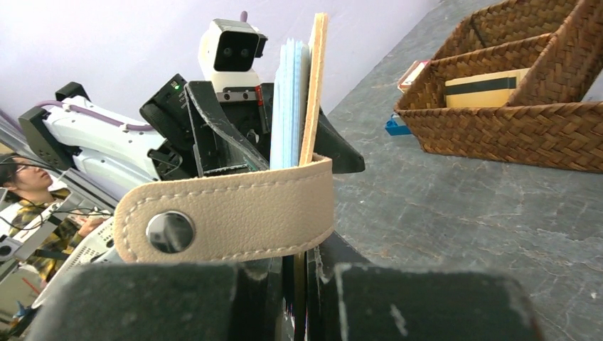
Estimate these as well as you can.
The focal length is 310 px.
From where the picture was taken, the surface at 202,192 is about 0.07 metres away.
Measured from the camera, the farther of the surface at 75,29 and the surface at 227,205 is the surface at 75,29.
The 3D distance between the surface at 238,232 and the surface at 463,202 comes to 0.32 metres.
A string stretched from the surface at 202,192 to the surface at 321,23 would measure 0.06 metres.
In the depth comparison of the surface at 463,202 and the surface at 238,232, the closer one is the surface at 238,232.
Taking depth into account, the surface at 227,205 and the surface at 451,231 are 0.30 metres apart.
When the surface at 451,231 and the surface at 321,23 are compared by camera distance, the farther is the surface at 451,231.
